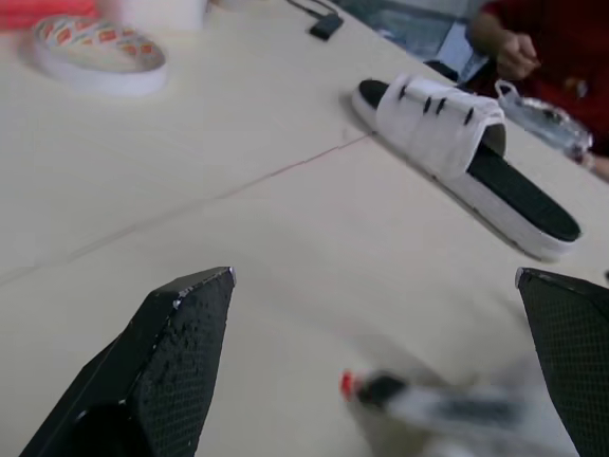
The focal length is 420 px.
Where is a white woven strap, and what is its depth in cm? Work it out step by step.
Location: (440, 135)
Opposite edges: (427, 172), (453, 88)
Apparent span = √((453 - 427)² + (172 - 88)²) = 88 px
Actual span ≈ 7.7 cm
Distance from the camera = focal length × actual span / apparent span = 420 × 7.7 / 88 = 36.8 cm
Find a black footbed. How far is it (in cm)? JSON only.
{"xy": [490, 169], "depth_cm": 37.2}
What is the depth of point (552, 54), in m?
0.870
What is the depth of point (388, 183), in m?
0.340
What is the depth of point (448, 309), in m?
0.255
